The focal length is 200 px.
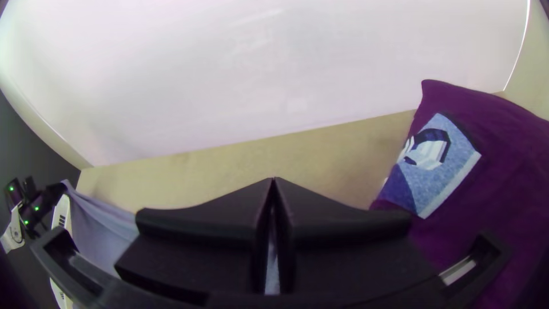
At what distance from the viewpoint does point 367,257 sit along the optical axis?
0.034 meters

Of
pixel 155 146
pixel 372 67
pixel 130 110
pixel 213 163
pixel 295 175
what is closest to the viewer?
pixel 295 175

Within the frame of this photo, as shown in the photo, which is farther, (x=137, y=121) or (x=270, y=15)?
(x=137, y=121)

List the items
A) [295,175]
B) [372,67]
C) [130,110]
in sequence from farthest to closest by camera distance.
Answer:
[130,110] → [372,67] → [295,175]

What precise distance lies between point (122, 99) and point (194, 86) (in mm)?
216

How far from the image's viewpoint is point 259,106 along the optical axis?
38.9cm

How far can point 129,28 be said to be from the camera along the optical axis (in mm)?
237

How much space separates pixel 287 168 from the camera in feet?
0.777

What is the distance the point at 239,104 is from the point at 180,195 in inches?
8.23

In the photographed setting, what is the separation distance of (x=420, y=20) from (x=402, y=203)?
0.328 meters

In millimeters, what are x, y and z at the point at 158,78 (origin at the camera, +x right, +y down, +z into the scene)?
(-230, -105, 330)

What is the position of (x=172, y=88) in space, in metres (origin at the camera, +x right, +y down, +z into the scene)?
(-0.208, -0.086, 0.354)

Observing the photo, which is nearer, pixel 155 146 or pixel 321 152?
pixel 321 152

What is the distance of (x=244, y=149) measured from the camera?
274 mm

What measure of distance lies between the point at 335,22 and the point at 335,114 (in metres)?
0.200

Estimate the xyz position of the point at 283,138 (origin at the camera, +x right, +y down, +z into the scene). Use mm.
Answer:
(12, 10, 264)

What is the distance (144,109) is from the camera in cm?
39.6

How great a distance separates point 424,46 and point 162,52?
0.479 metres

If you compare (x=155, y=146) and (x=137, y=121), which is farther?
(x=155, y=146)

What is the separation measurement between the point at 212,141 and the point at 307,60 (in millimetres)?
310

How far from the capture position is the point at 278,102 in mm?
381

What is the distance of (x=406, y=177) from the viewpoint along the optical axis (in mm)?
79

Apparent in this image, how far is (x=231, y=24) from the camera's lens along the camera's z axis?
261mm
